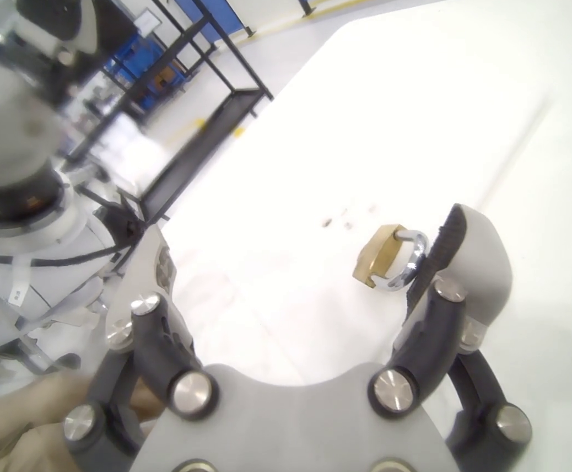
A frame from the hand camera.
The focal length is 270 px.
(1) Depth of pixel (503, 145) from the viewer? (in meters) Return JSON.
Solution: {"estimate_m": 0.190}
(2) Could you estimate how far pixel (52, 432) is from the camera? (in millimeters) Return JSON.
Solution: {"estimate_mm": 529}
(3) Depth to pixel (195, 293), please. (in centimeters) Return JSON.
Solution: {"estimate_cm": 34.2}
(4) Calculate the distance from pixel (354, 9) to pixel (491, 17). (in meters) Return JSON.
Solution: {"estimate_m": 2.420}
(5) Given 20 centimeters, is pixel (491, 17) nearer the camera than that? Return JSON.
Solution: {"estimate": false}
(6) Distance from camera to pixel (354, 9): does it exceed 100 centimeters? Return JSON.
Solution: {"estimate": true}
